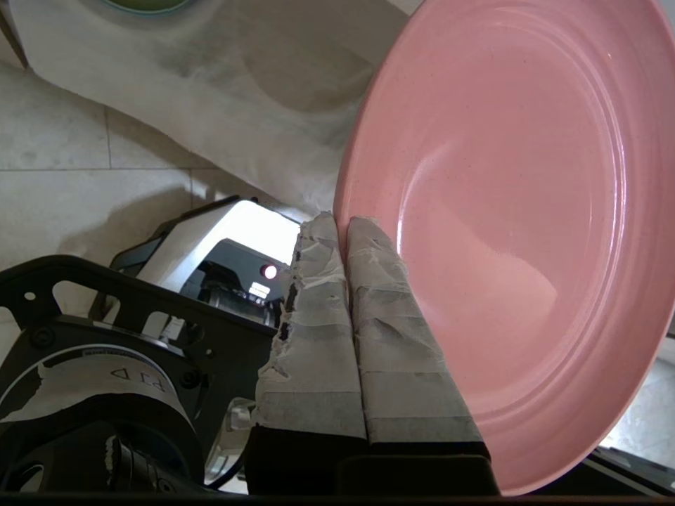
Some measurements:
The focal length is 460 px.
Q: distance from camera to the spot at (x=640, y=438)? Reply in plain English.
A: I'd estimate 212.1 cm.
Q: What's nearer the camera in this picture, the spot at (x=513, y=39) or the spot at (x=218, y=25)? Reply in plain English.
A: The spot at (x=513, y=39) is closer to the camera.
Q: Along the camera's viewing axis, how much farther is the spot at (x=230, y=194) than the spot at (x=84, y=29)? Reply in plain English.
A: About 55.7 cm further away.
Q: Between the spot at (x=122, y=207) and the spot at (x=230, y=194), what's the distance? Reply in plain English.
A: 25.5 cm or so.
